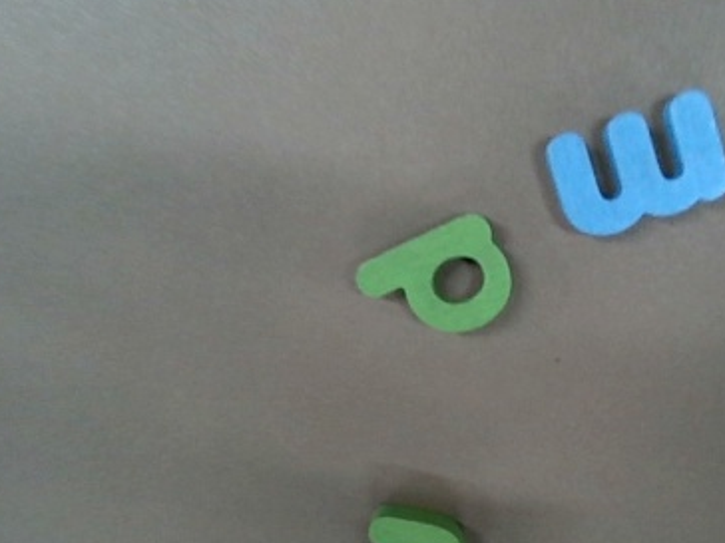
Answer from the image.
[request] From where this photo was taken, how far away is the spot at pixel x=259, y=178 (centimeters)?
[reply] Roughly 18.2 centimeters.
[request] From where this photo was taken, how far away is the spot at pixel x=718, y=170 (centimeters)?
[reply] Roughly 16.0 centimeters.
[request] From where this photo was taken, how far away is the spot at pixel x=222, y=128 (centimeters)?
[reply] Roughly 18.2 centimeters.
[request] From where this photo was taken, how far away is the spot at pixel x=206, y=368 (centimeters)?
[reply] Roughly 18.9 centimeters.
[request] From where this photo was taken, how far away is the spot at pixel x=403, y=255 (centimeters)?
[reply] Roughly 17.2 centimeters.
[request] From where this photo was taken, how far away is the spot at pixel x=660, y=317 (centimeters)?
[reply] Roughly 17.2 centimeters.
